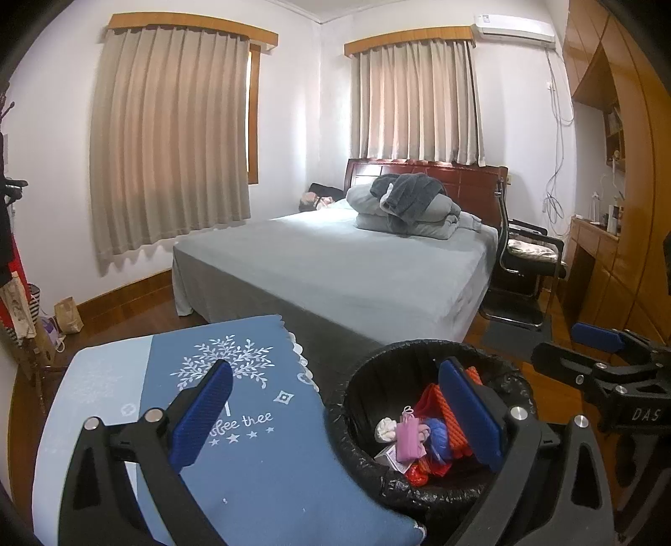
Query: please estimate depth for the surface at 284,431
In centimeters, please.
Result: 31.8 cm
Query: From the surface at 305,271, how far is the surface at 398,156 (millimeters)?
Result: 2018 mm
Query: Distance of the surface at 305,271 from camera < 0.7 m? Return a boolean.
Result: False
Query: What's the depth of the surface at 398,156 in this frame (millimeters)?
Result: 2351 mm
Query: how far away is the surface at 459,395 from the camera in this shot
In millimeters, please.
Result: 90 mm
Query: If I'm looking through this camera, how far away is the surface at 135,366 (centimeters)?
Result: 39.7 cm
